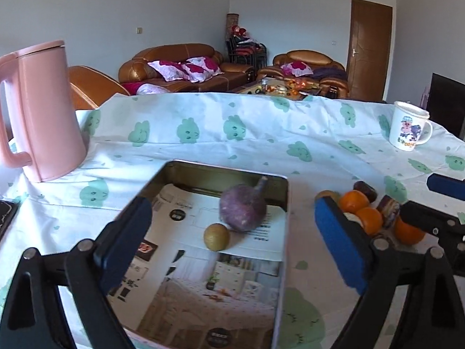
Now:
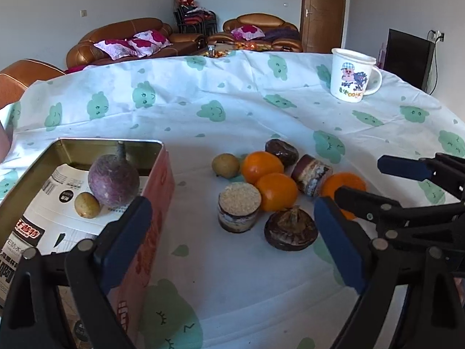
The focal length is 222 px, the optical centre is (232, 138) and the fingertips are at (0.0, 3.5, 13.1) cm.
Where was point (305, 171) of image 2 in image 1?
[386, 207]
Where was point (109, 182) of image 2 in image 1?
[250, 211]
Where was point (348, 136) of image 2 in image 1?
[407, 181]
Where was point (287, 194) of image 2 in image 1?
[377, 223]
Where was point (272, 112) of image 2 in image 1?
[350, 157]
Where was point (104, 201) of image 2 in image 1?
[237, 226]
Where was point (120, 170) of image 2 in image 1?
[259, 201]
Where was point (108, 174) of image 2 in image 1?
[250, 204]
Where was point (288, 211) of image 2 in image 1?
[379, 235]
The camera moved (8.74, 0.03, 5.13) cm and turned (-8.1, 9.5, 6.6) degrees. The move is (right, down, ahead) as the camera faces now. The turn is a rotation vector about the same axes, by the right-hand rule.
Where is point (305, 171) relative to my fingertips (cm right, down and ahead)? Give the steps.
In image 1: (386, 207)
Lens distortion: too large to triangulate
Depth by eye ≈ 19.7 cm
Right of the camera ≈ 6.8 cm
Down from the camera ≈ 3.1 cm
Offset = (right, down, depth) - fingertips = (6.8, 3.1, 19.7) - (0.0, 3.5, 13.1) = (6.8, -0.4, 6.6) cm
Between the fingers? no
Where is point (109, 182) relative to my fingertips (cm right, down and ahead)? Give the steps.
In image 1: (250, 211)
Lens distortion: too large to triangulate
Depth by eye ≈ 16.3 cm
Right of the camera ≈ -10.3 cm
Down from the camera ≈ 3.7 cm
Offset = (right, down, depth) - fingertips = (-10.3, 3.7, 16.3) - (0.0, 3.5, 13.1) = (-10.3, 0.2, 3.2) cm
Between the fingers? no
